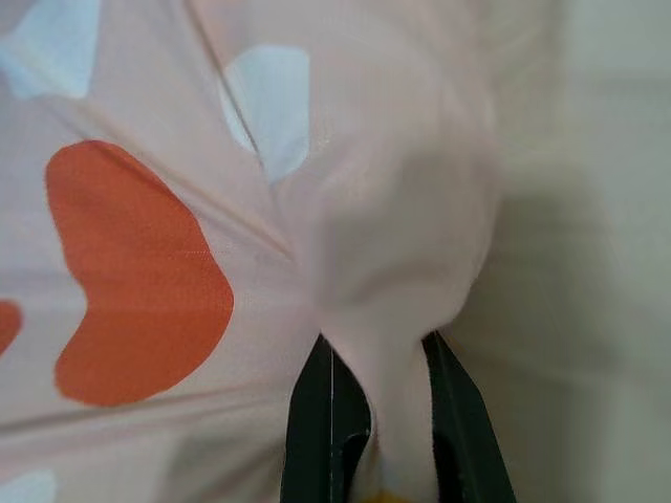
The point at (78, 224) vs the point at (444, 375), which is nearer the lens?
The point at (444, 375).
Can you tell how far the point at (362, 216) is from the camera?
0.079 meters.
For the point at (345, 181) and the point at (116, 86), which is farther from the camera?
The point at (116, 86).
How far into the scene is the point at (269, 308), counting from the camera?
0.101 meters.
What's the distance from my viewpoint to the point at (417, 413)?
0.070 meters.
Measure the straight-line distance from the point at (362, 216) to the point at (269, 308).
0.036 meters.
